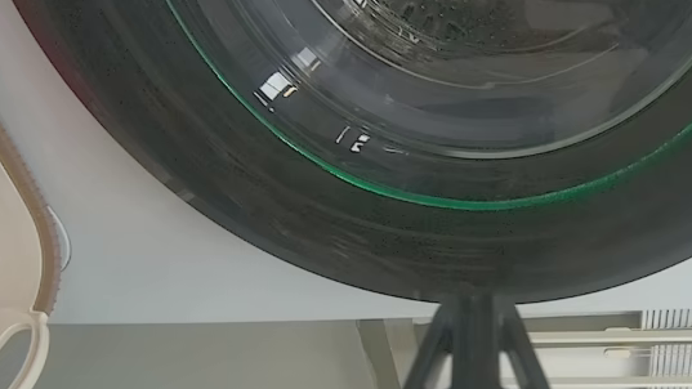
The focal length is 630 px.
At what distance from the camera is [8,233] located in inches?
18.67

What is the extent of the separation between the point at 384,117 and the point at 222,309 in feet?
0.641

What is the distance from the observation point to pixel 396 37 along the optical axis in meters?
0.400

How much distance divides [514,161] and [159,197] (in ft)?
0.789

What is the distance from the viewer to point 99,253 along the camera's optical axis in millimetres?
496

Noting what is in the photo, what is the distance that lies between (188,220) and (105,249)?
7.7 centimetres

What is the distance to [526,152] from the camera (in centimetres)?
38.1

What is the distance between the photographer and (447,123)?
1.300 ft

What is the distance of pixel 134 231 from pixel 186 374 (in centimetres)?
46.4

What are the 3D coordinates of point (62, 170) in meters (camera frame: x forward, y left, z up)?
(0.468, 0.188, 0.016)

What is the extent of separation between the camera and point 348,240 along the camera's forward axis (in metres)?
0.415

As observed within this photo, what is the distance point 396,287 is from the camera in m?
0.413

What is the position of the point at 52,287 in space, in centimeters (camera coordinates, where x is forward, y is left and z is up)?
(48.4, 20.2, -6.6)

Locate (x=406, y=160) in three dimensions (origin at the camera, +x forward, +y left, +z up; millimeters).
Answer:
(405, -39, 22)

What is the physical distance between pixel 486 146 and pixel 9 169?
0.311m

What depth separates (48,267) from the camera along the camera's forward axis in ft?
1.579

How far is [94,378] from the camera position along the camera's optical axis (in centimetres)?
71.4
